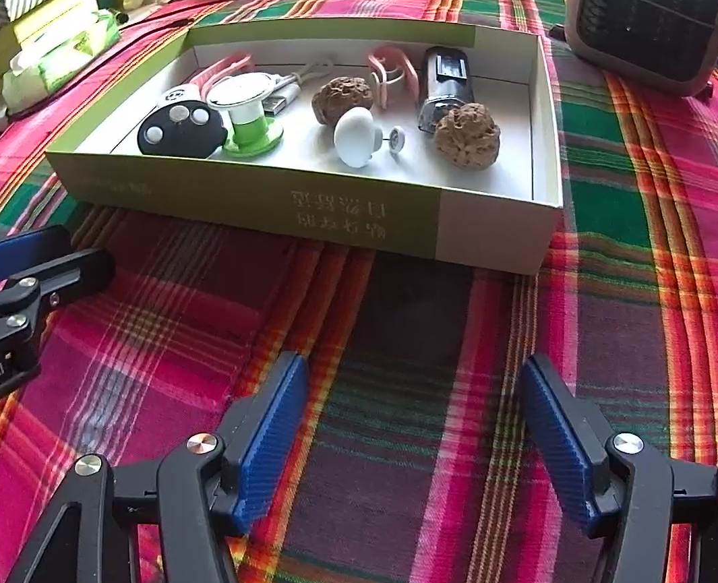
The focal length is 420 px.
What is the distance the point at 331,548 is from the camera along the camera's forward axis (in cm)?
10.0

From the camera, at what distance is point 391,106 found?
0.204 meters

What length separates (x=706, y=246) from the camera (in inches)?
5.42

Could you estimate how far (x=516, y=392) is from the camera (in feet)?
0.390

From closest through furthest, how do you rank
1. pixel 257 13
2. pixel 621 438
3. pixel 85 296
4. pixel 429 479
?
pixel 621 438, pixel 429 479, pixel 85 296, pixel 257 13

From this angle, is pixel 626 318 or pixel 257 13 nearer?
pixel 626 318

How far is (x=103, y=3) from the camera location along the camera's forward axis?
47.0 cm

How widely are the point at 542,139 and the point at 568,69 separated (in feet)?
0.427

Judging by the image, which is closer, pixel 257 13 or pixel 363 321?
pixel 363 321

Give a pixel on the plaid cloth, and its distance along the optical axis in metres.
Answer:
(717, 276), 0.129 metres

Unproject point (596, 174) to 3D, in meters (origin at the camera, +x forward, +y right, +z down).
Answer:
(0.167, 0.111, -0.054)

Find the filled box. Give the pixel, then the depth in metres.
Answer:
(481, 225), 0.125 metres

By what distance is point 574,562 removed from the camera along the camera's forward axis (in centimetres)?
8.7

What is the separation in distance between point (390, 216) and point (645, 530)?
0.112m

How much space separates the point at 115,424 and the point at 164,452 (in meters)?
0.024

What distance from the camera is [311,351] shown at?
0.441 ft

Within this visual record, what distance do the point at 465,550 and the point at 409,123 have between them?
18.5 cm

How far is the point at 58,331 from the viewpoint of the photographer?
0.148 m

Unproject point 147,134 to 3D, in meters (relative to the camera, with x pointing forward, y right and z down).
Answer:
(0.179, -0.108, -0.075)
